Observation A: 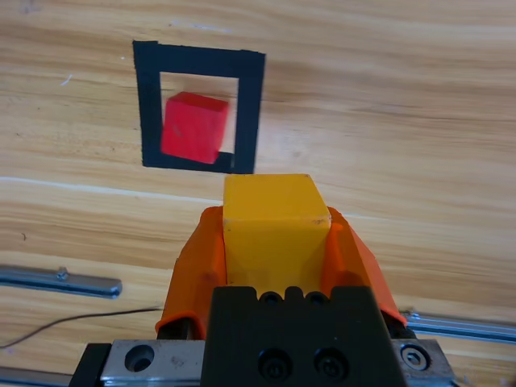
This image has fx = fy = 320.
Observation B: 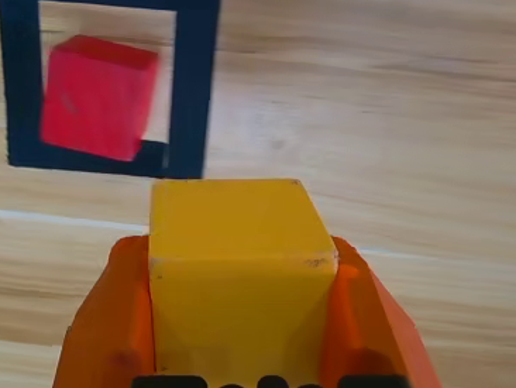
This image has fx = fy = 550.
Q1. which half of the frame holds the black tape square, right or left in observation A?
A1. Left.

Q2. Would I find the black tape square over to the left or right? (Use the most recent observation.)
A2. Left.

